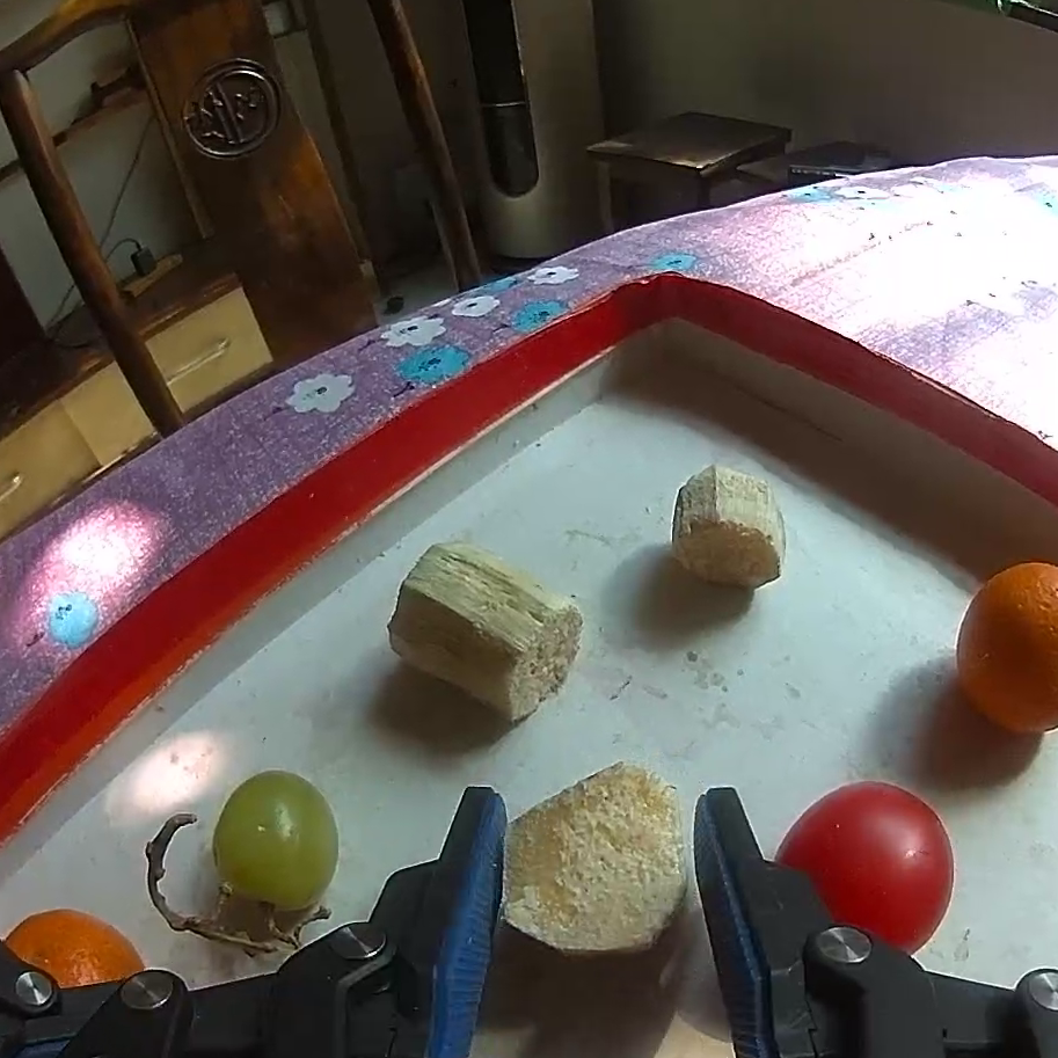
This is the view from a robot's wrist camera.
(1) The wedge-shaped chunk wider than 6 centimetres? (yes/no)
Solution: no
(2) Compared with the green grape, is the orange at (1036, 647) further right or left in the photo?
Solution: right
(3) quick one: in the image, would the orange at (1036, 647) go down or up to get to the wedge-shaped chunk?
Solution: down
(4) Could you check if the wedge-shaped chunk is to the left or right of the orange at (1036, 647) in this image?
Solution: left
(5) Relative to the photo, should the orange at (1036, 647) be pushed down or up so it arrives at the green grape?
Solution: down
